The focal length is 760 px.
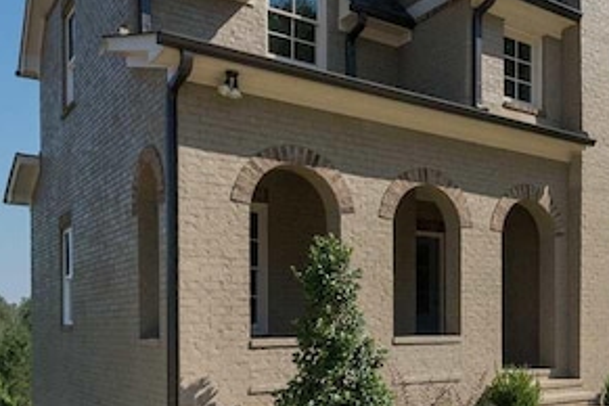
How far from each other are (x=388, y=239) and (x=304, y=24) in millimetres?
4287

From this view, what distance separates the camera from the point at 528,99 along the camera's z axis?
13.3m

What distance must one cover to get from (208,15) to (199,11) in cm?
14

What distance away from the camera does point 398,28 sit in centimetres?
1325

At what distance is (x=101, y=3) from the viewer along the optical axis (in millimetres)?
11967

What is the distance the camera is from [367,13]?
12.7 meters

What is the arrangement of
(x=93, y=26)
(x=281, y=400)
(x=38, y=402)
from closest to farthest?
(x=281, y=400)
(x=93, y=26)
(x=38, y=402)

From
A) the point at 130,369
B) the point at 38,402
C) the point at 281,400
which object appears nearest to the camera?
the point at 281,400

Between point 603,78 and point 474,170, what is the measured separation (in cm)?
378

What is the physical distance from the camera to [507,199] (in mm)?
11876

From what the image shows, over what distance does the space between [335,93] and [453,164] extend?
2479 millimetres

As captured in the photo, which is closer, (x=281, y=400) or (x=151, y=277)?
(x=281, y=400)

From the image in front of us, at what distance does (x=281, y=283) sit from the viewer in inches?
495

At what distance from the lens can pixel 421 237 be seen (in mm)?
13992

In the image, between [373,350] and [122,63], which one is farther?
[122,63]

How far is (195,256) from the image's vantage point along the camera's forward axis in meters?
9.09

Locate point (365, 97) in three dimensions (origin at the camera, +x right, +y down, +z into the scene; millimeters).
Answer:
(810, -1401, 10004)

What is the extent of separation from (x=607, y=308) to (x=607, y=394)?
146 cm

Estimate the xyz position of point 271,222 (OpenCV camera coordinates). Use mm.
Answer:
(-499, 306, 12537)

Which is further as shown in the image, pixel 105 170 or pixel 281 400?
pixel 105 170

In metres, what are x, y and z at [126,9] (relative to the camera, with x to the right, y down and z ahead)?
(-2.38, -2.66, 10.80)

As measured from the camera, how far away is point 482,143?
11558 mm

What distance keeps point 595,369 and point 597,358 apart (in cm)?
18
